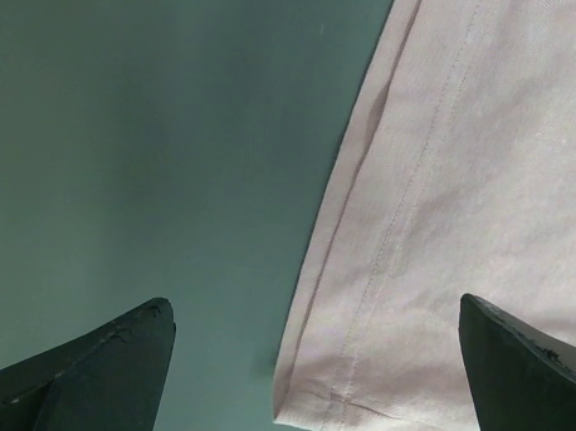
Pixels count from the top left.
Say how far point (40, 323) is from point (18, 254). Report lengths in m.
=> 0.030 metres
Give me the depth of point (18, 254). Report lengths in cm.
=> 19.3 centimetres
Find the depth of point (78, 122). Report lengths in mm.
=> 181 millimetres
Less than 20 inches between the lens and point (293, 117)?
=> yes
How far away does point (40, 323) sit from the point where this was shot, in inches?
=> 7.9 inches
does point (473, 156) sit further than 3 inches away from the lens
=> yes
